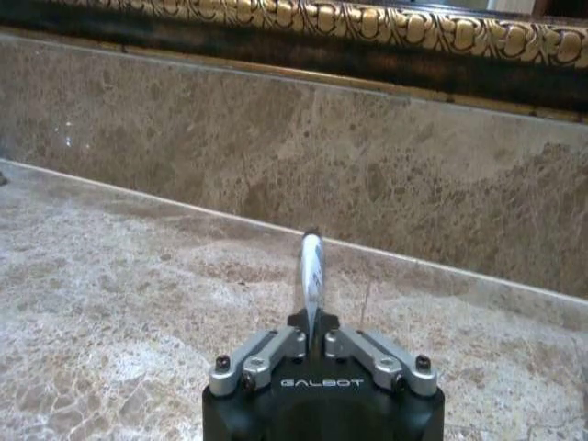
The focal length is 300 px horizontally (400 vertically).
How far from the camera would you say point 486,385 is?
0.196 m

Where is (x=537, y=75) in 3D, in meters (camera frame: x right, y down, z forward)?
(0.207, -0.096, 0.254)

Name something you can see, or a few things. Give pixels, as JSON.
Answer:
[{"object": "slim white tube", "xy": [310, 274]}]

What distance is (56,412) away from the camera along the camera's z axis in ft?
0.497

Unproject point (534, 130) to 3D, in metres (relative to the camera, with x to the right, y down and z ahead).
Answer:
(0.214, -0.064, 0.266)

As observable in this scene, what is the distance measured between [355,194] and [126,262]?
0.221 m

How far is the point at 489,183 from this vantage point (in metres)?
0.282

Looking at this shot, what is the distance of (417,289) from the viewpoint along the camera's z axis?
0.274 m

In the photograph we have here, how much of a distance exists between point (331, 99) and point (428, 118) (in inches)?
3.70

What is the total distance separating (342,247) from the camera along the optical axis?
31.9cm

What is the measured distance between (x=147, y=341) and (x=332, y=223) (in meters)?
0.196

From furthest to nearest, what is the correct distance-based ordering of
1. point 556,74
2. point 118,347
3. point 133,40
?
point 133,40
point 556,74
point 118,347

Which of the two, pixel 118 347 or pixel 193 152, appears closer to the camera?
pixel 118 347

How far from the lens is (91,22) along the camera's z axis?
1.085 feet

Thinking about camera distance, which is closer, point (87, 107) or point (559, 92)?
point (559, 92)

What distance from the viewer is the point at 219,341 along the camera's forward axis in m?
0.202

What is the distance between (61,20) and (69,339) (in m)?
0.302

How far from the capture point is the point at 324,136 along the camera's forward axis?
306 mm
